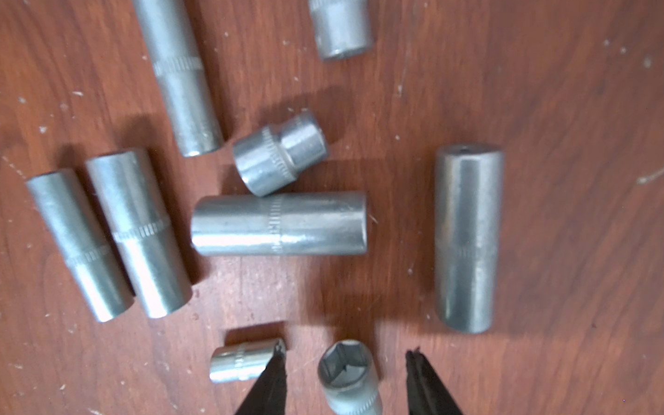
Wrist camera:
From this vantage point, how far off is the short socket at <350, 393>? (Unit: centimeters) 9.4 centimeters
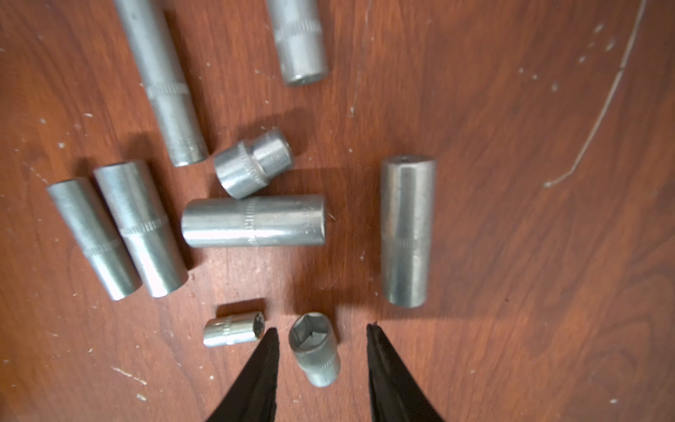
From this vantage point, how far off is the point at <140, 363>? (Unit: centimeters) 12.1 centimeters
